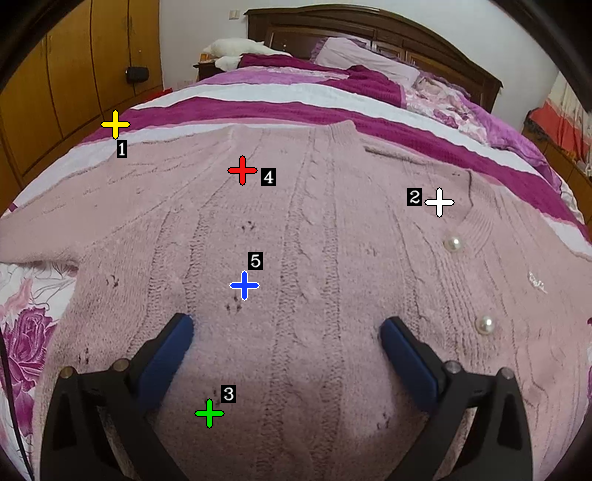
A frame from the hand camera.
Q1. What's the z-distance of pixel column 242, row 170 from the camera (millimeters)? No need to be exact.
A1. About 174 mm.

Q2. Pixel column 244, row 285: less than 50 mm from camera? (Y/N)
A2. N.

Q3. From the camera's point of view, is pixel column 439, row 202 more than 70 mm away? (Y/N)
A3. Y.

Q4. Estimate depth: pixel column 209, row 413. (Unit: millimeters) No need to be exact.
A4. About 68 mm.

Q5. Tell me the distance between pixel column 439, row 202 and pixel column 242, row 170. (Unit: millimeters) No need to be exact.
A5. About 177 mm.

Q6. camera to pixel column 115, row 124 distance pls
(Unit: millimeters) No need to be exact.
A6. About 339 mm.

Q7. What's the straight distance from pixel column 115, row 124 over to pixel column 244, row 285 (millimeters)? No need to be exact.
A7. About 528 mm.

